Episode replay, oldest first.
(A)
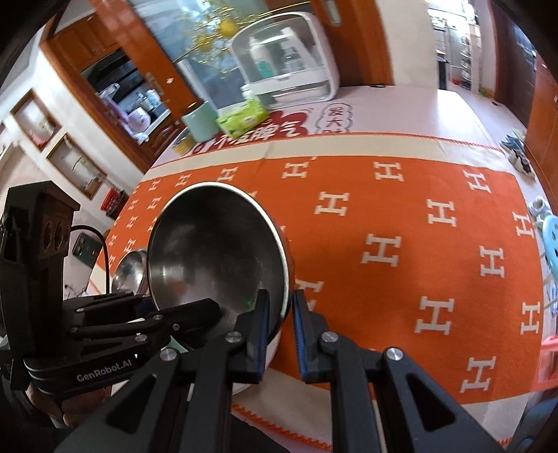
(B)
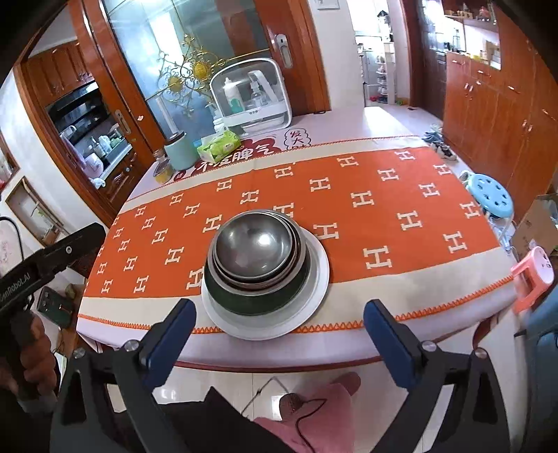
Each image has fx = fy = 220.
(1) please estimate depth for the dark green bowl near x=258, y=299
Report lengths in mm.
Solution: approx. 286 mm
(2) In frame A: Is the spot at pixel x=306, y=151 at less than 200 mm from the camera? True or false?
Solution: false
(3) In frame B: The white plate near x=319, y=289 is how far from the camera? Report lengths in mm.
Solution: approx. 313 mm
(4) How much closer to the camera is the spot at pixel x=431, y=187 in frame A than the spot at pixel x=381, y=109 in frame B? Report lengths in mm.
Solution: 448 mm
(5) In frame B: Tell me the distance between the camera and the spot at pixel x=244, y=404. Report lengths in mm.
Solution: approx. 817 mm
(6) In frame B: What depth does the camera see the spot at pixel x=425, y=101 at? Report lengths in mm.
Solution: approx. 2111 mm
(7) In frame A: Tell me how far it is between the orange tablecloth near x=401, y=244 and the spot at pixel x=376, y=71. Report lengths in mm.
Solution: approx. 586 mm
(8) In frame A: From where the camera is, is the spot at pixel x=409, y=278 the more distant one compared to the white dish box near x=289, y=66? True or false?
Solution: false
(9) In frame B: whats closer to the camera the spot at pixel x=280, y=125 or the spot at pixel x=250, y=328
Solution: the spot at pixel x=250, y=328
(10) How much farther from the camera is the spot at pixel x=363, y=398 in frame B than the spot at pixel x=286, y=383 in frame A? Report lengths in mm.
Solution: 492 mm
